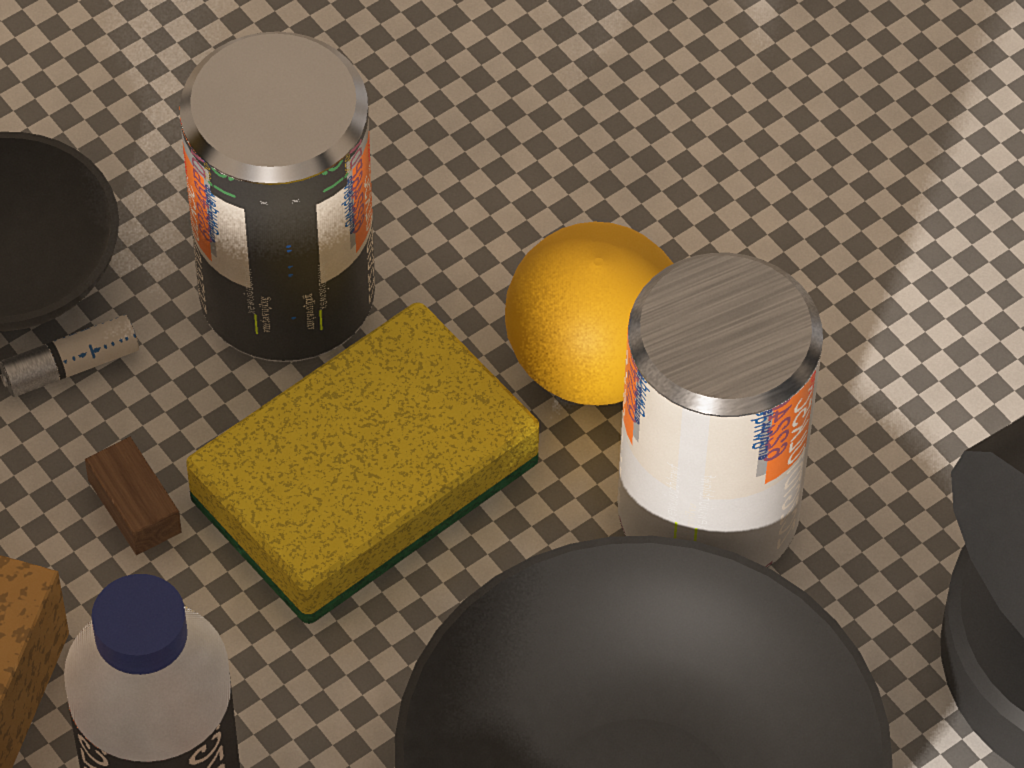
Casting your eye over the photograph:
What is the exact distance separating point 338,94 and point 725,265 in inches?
5.96

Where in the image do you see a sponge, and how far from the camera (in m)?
(363,461), 1.418 m

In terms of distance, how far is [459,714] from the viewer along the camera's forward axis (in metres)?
1.37

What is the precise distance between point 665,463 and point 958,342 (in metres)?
0.17

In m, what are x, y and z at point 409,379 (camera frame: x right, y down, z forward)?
(-0.037, -0.002, 1.437)

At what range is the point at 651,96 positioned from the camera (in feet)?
5.05

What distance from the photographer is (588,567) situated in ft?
4.54

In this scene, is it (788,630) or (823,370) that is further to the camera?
(823,370)

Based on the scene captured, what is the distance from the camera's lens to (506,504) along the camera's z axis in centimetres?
144.1

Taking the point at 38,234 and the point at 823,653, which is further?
the point at 38,234

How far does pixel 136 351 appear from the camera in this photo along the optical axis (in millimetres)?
1475

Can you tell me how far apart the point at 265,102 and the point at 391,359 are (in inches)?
4.47

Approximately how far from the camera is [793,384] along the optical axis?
1.33 meters

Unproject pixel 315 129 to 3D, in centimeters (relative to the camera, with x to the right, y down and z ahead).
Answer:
(-6.8, -8.9, 138.0)

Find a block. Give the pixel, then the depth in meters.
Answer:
(133, 495), 1.423 meters

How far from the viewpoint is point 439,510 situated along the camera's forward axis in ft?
4.66

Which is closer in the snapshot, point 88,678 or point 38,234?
point 88,678

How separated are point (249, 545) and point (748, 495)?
18.1cm

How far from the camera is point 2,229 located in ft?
4.92
